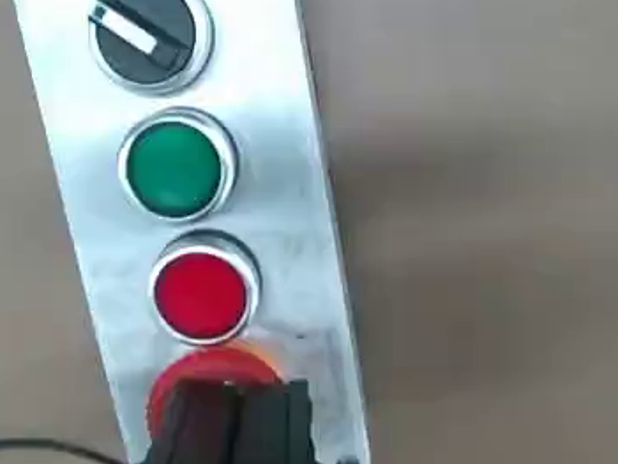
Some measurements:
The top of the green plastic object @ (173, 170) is 79 mm above the tabletop.
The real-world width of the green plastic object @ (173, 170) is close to 24 mm.
